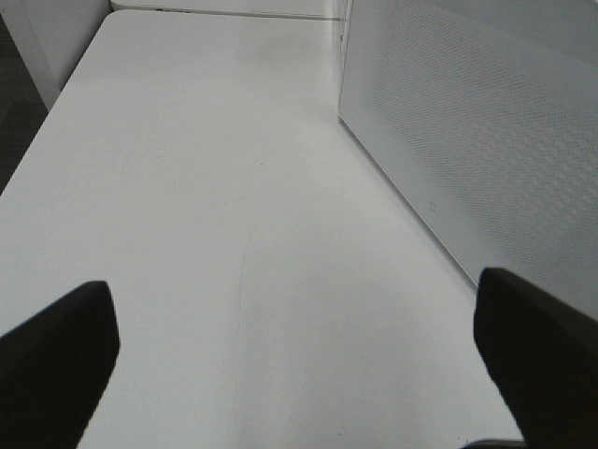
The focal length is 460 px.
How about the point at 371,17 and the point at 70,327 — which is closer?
the point at 70,327

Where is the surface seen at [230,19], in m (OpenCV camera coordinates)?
(-0.101, -0.279, 0.701)

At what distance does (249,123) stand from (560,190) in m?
0.345

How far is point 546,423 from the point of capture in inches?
3.69

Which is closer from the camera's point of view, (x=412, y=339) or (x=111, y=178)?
(x=412, y=339)

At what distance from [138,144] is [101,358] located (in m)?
0.435

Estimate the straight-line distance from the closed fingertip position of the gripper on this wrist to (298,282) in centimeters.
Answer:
28.7

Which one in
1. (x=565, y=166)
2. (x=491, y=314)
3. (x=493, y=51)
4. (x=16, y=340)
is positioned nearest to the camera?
(x=16, y=340)

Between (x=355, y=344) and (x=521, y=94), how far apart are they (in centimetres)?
21.9

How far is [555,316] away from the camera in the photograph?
9.2 cm

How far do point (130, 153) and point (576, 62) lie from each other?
16.47 inches

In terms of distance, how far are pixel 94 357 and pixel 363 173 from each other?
0.410 metres

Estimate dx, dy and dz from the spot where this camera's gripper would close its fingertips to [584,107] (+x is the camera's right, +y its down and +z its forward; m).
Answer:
(0.162, -0.086, 0.142)

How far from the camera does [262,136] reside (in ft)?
1.743

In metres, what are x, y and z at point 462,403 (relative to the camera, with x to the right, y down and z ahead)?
(0.122, 0.147, 0.344)

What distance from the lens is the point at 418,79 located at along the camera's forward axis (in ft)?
1.285

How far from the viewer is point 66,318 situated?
3.84 inches

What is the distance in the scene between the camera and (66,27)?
0.597 meters

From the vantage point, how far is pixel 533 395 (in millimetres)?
98

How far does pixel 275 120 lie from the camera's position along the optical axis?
1.806 feet

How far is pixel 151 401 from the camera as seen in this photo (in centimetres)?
33.6

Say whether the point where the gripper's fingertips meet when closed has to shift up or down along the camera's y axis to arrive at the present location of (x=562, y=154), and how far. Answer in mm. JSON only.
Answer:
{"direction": "up", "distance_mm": 62}

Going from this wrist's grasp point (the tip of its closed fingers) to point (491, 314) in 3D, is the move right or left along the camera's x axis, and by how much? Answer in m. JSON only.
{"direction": "right", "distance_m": 0.047}

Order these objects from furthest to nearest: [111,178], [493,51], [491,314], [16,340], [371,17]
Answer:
[111,178] > [371,17] > [493,51] > [491,314] > [16,340]

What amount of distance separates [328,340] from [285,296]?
0.053 m

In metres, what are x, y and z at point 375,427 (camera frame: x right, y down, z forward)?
(0.055, 0.159, 0.330)

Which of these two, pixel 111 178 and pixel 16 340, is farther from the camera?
pixel 111 178
